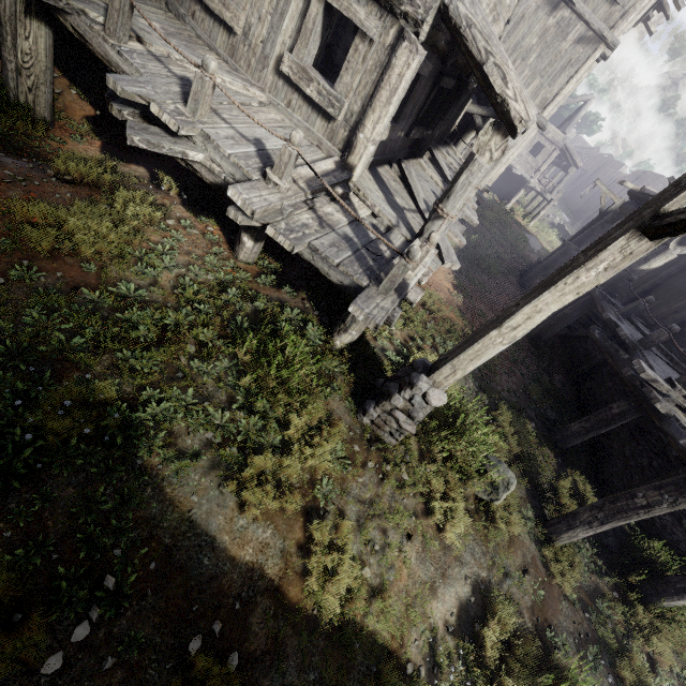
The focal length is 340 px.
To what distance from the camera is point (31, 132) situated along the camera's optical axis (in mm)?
6078

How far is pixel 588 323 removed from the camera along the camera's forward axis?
12516mm

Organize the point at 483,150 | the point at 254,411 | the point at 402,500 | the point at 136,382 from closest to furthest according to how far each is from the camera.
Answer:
the point at 136,382 < the point at 254,411 < the point at 402,500 < the point at 483,150

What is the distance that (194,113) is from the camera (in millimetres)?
4883

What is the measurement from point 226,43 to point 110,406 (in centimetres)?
693

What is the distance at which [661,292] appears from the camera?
38.0 feet

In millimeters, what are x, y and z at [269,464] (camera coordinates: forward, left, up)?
(3900, 835, -1383)

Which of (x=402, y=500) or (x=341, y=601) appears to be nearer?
(x=341, y=601)

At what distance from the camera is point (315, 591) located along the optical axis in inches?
148

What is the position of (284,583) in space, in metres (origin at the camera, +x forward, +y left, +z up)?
(3.57, 0.61, -2.50)

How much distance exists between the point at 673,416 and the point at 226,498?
7.55 meters

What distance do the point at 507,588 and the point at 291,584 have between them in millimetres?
3886

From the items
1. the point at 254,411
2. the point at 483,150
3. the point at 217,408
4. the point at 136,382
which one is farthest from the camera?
the point at 483,150

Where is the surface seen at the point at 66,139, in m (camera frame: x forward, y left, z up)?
(6.50, 5.23, 3.85)

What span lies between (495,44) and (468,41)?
389 mm

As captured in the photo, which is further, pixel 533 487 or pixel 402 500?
pixel 533 487

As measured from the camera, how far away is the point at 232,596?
10.6ft

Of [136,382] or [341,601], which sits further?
[341,601]

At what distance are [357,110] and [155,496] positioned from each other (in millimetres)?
6558

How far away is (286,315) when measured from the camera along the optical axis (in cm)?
534

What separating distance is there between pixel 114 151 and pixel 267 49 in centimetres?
368

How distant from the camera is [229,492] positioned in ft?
11.8

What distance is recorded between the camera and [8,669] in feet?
7.64
